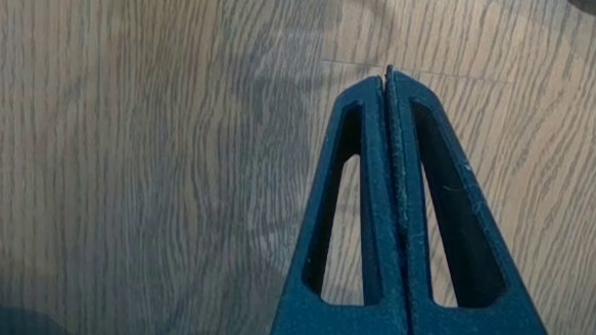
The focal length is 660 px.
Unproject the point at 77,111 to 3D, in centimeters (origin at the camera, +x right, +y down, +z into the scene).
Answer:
(-14.4, -3.7, 43.9)

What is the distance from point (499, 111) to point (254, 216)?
0.580 ft

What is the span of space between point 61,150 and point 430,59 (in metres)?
0.251

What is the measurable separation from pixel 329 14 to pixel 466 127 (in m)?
0.112

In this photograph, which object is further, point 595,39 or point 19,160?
point 19,160

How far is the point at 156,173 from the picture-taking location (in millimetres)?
451

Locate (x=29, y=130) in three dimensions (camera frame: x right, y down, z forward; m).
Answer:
(-0.178, -0.025, 0.449)

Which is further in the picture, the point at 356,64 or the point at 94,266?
the point at 94,266

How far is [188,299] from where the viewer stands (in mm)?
492

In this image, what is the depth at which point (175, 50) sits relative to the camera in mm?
413

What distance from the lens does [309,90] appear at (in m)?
0.414

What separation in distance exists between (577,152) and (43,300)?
0.392 m

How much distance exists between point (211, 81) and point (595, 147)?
247 millimetres

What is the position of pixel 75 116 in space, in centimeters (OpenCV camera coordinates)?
(-14.6, -3.3, 44.1)

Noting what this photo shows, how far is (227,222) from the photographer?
1.512ft

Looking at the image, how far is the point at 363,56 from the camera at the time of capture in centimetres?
40.1

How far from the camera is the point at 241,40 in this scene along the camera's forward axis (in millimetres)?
406

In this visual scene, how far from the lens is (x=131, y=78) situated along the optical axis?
42.5 centimetres

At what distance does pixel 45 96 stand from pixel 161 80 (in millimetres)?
79

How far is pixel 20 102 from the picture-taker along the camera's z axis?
0.441 meters
